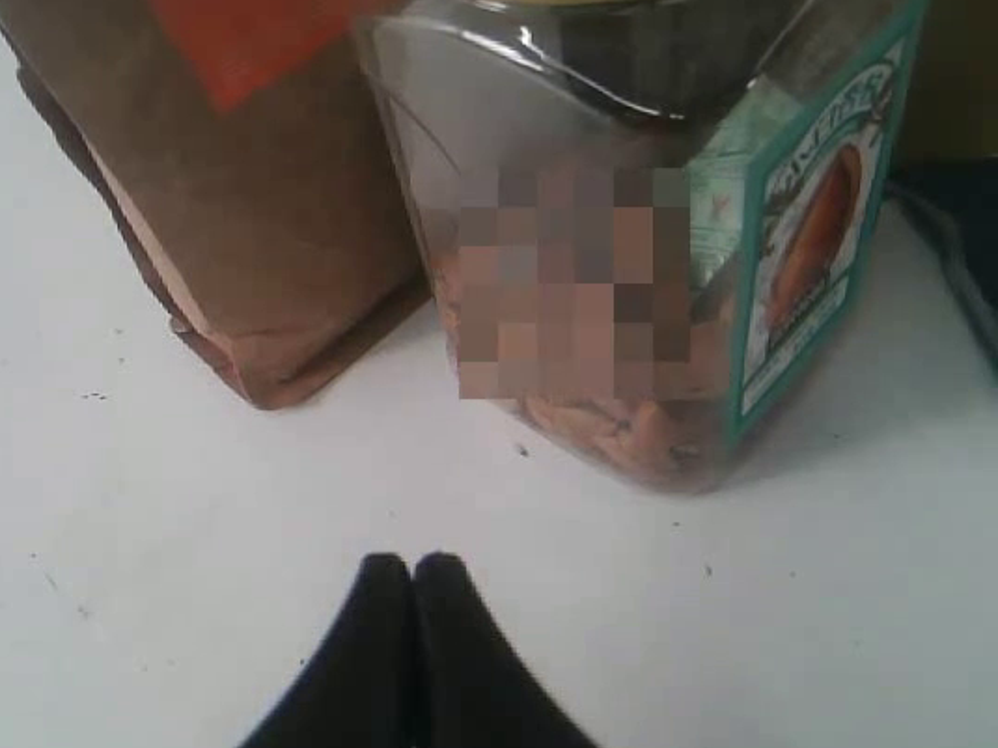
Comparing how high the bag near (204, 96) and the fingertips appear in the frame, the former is higher.
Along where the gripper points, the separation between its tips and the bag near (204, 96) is 12.4 centimetres.
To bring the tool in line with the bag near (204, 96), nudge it left.
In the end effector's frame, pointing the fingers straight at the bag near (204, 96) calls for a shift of 4.7 centimetres left and 5.8 centimetres up.
